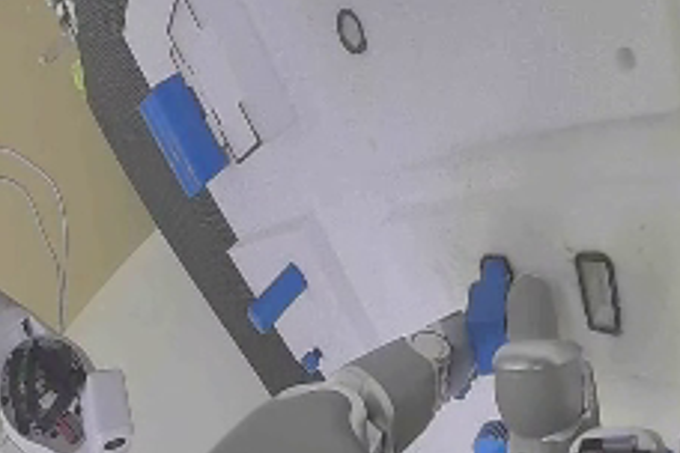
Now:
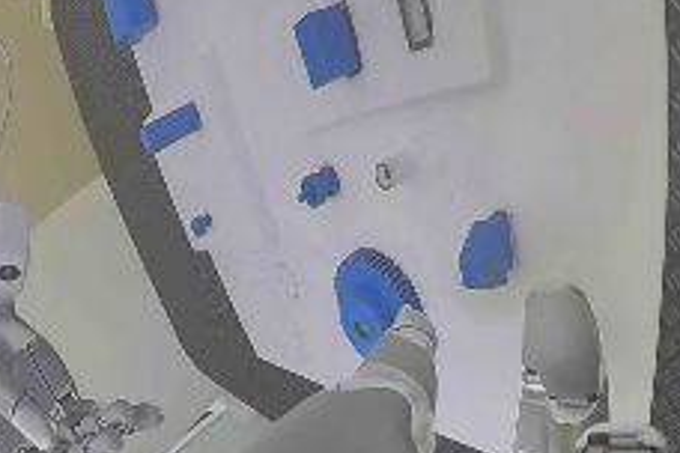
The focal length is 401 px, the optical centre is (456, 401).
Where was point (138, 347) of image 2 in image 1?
[218, 379]
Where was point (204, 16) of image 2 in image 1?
[293, 178]
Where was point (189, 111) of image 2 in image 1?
[292, 274]
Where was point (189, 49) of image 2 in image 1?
[276, 200]
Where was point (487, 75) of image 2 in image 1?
[678, 376]
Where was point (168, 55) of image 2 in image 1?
[247, 195]
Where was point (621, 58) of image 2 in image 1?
out of view
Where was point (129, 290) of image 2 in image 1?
[203, 328]
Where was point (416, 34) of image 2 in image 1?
[600, 318]
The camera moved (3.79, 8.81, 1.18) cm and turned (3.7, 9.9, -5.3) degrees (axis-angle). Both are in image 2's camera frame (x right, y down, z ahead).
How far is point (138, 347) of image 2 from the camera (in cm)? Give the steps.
In image 1: (218, 379)
Lens distortion: too large to triangulate
Depth by eye ~ 129.6 cm
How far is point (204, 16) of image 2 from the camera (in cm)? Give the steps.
In image 1: (293, 178)
Lens distortion: too large to triangulate
Depth by eye ~ 16.4 cm
